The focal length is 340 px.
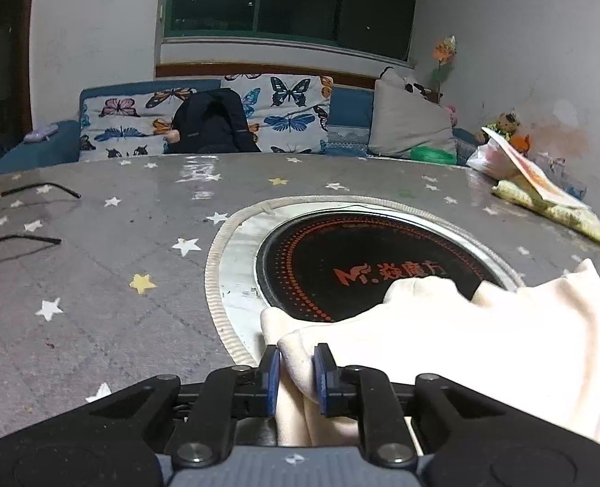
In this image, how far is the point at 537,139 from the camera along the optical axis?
1.561m

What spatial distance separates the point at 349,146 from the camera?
194.6 cm

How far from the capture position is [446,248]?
0.346 metres

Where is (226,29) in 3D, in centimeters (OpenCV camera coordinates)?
(-53.8, -160.7, 214.5)

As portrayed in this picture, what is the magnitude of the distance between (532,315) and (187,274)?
262 mm

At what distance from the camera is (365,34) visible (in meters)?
2.425

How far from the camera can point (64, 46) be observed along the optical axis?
131.8 cm

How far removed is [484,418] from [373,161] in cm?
56.0

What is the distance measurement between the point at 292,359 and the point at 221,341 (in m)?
0.067

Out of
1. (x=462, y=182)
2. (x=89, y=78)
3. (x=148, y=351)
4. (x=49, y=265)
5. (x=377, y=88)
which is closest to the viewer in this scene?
(x=148, y=351)

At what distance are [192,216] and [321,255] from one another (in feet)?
0.447

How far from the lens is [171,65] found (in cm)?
181.3

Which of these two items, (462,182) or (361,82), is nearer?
(462,182)

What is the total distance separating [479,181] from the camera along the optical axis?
0.601 meters

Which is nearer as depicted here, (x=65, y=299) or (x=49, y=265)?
(x=65, y=299)

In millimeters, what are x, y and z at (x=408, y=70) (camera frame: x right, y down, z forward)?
(920, -1491, 2549)

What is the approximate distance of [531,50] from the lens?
4.768 feet

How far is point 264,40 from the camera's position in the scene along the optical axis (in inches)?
82.64

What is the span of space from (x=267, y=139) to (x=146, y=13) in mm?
1033

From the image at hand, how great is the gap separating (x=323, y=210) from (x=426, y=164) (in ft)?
1.173

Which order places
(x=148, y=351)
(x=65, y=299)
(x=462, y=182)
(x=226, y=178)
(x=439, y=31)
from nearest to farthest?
(x=148, y=351)
(x=65, y=299)
(x=226, y=178)
(x=462, y=182)
(x=439, y=31)

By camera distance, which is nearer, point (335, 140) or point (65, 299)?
point (65, 299)

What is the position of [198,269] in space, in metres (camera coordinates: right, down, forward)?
(-0.079, 0.020, 0.258)
